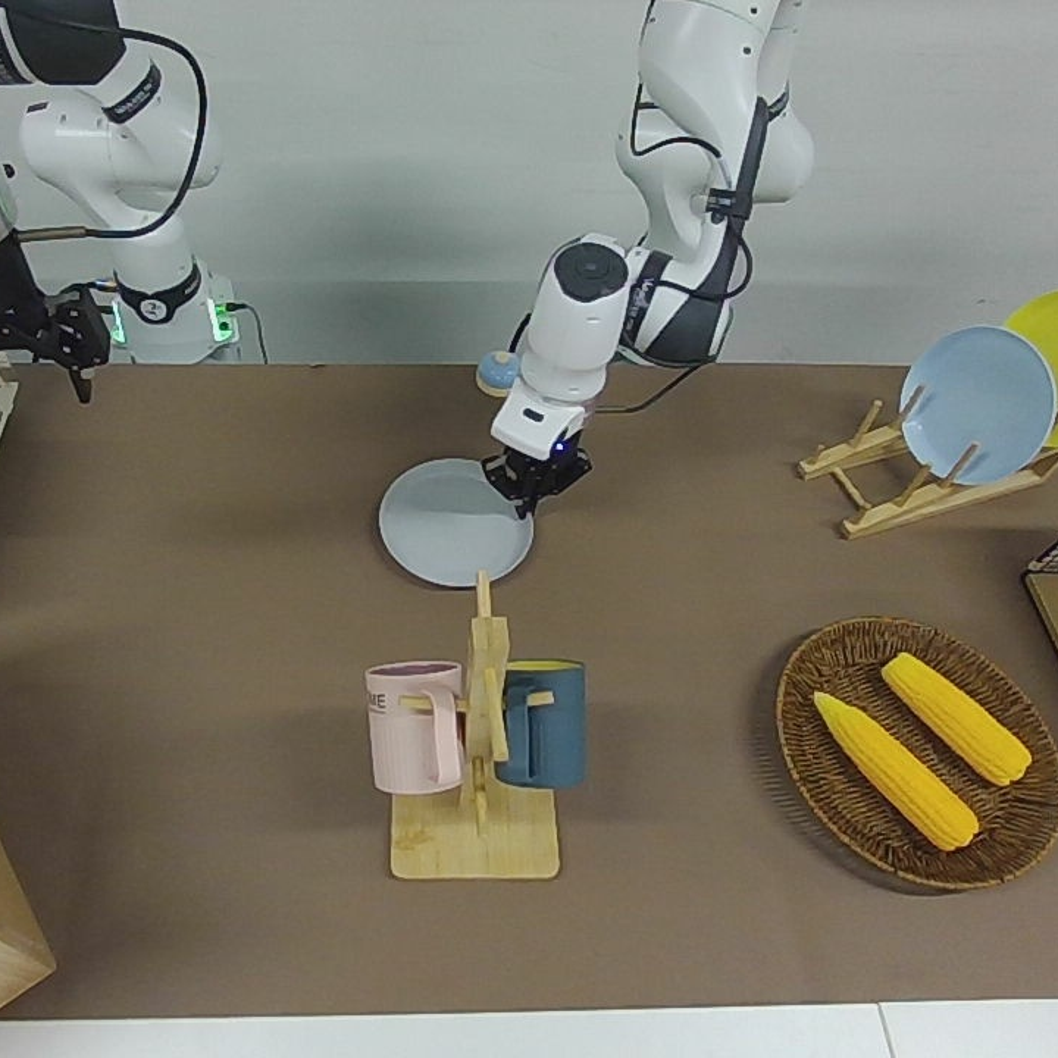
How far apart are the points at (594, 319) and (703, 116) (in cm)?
21.9
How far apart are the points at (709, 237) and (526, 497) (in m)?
0.347
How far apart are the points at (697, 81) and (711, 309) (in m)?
0.205
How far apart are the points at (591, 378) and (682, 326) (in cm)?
9.9
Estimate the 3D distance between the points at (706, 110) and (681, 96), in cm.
2.7
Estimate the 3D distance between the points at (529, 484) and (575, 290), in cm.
27.4
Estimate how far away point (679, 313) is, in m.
0.871
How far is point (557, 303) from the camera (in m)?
0.823
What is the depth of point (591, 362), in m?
0.860
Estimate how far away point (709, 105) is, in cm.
82.8
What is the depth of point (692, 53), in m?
0.816
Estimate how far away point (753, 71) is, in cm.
83.1
